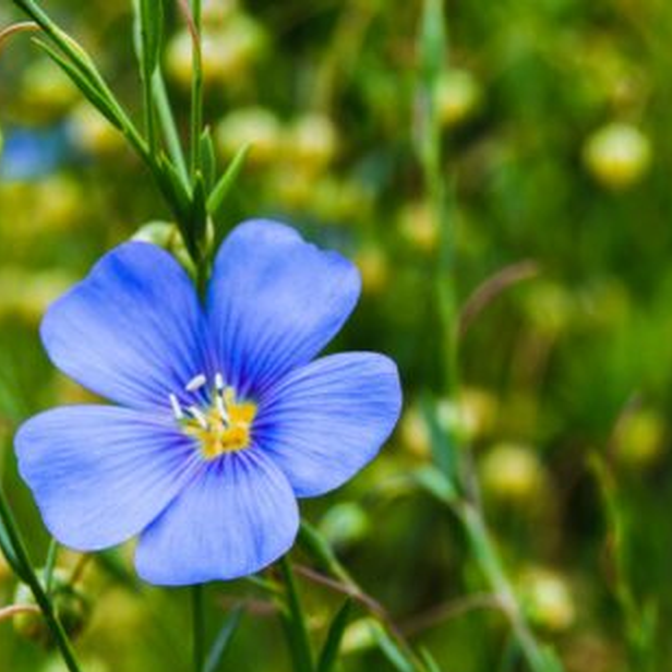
The point at (441, 332) and the blue petal at pixel (101, 472) differ in depth, and the closer of them is the blue petal at pixel (101, 472).
From the blue petal at pixel (101, 472) to the point at (317, 439) it is 1.7cm.
From the lens, the point at (77, 334) is about 16.5cm away.
From the viewpoint of this photo, the point at (317, 439) is 15.9cm away.
